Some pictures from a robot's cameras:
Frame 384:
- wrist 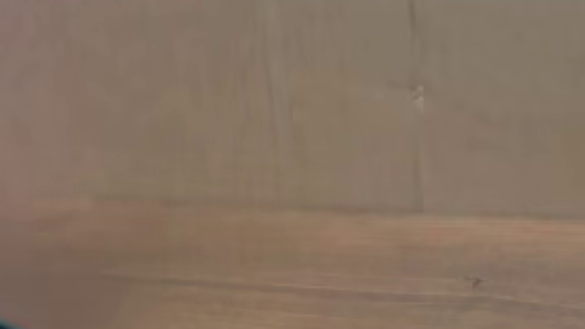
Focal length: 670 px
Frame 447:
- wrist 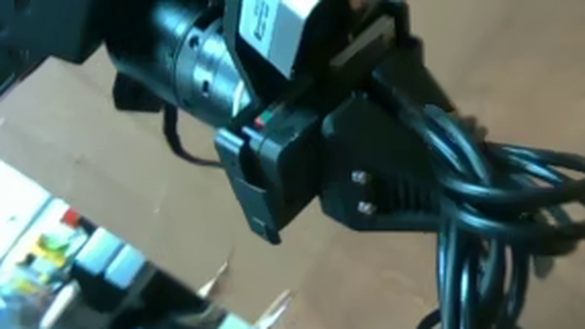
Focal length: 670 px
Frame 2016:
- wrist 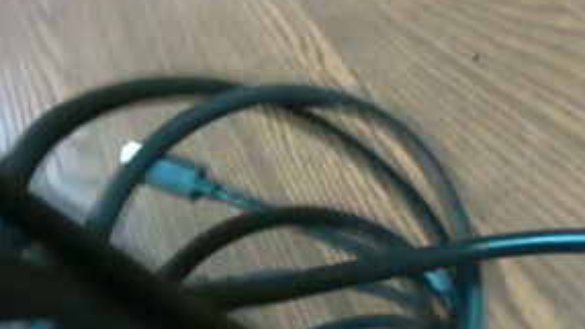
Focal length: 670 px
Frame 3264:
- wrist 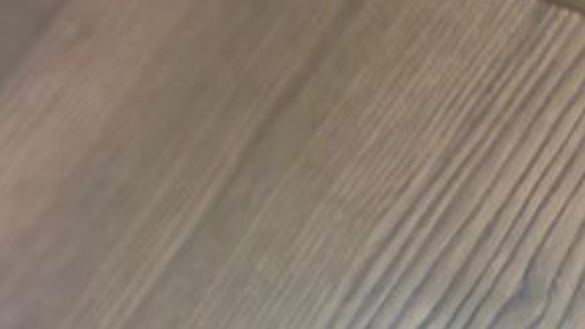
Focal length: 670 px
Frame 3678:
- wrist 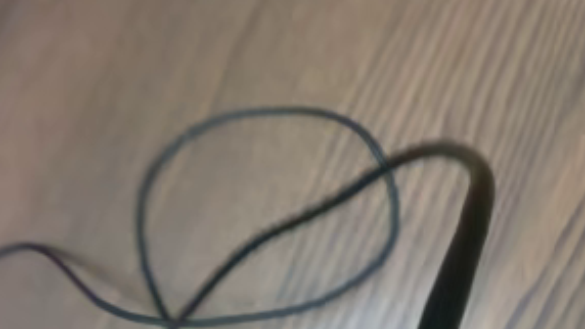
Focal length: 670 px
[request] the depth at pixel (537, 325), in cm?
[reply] about 32.9 cm
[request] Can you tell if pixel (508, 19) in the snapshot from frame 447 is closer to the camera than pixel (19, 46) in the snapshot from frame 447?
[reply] no
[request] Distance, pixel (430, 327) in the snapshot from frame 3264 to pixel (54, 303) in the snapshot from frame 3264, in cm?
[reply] about 18.3 cm
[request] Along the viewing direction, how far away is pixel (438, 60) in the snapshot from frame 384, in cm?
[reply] about 59.9 cm
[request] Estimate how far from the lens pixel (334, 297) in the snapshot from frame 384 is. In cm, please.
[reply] about 51.1 cm
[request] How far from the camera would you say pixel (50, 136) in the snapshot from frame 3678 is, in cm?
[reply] about 46.5 cm
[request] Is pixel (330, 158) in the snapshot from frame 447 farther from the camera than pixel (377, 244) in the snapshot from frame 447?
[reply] no
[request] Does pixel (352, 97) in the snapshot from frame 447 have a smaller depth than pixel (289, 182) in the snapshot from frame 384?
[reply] yes
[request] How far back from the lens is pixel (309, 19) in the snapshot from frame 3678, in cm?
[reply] about 43.0 cm
